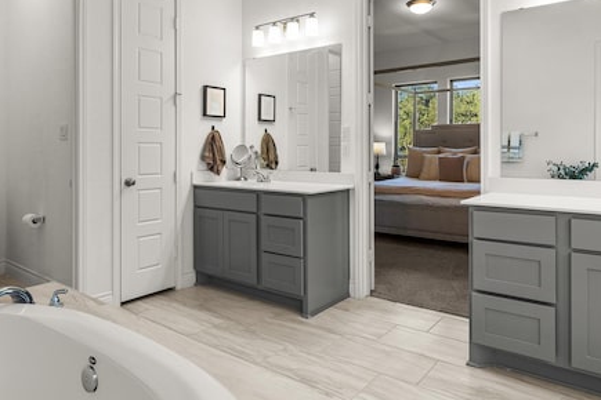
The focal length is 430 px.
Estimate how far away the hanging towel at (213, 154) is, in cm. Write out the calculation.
Edges: (219, 131), (207, 171)
True size ≈ 35.1 cm
Size in the image = √((219 - 207)² + (171 - 131)²) = 42 px
Depth = focal length × true size / size in the image = 430 × 35.1 / 42 = 359.4 cm
